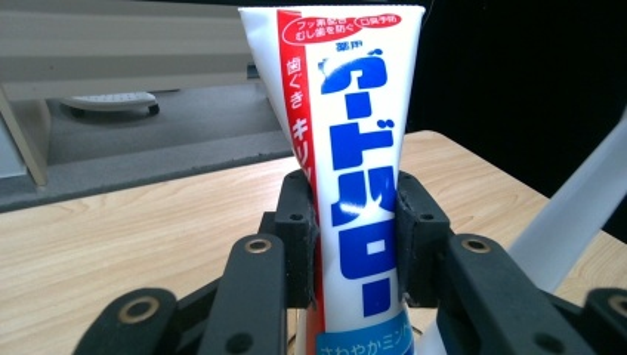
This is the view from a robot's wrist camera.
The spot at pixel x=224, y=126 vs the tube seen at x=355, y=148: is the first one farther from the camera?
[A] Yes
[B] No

A

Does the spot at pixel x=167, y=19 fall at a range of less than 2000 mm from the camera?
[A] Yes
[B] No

A

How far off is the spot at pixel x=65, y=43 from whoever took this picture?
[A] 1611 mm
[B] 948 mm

B

